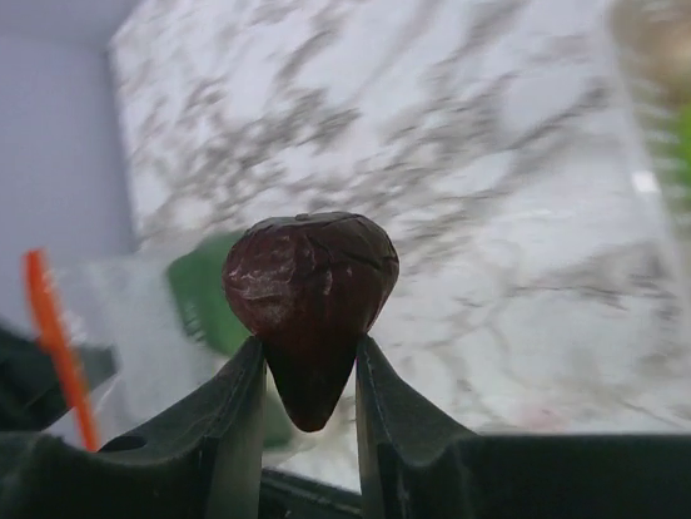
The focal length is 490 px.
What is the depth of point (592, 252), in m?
0.33
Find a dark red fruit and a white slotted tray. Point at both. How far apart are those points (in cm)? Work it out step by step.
Dark red fruit: at (308, 278), depth: about 12.6 cm
White slotted tray: at (647, 3), depth: about 23.9 cm
Gap in the image plane: about 21.0 cm
Depth gap = 23.9 - 12.6 = 11.3 cm
Total distance = sqrt(gap in the image plane^2 + depth gap^2) = sqrt(21.0^2 + 11.3^2) = 23.8 cm
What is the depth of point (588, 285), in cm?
33.0
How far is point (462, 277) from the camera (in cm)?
40.0
